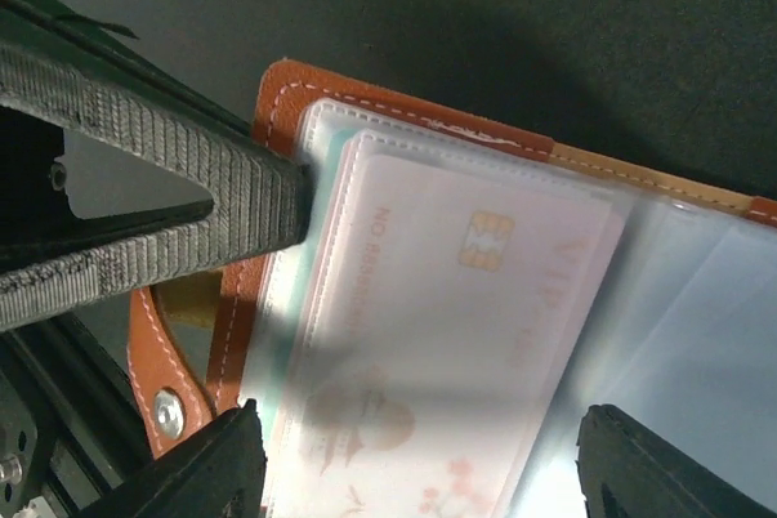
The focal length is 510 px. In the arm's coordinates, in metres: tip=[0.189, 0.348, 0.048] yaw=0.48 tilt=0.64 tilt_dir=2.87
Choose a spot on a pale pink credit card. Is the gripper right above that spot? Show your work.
Pale pink credit card: pixel (438, 345)
Spot straight below the gripper: (447, 413)
Offset right in the image ≈ 0.000 m
Offset up in the image ≈ 0.015 m
Image right, in the arm's axes = (cos(yaw), sin(yaw)) = (cos(0.48), sin(0.48)) = (0.887, 0.462)
Image up, in the arm's axes = (-sin(yaw), cos(yaw)) = (-0.462, 0.887)
Move = offset right · image right + offset up · image up = 0.000 · (0.887, 0.462) + 0.015 · (-0.462, 0.887) = (-0.007, 0.013) m
Target = tip + move = (0.189, 0.348) + (-0.007, 0.013) = (0.182, 0.361) m
Length of the move = √((-0.007)² + 0.013²) = 0.015 m
Lined up (within 0.02 m)? 0.015 < 0.02, so yes
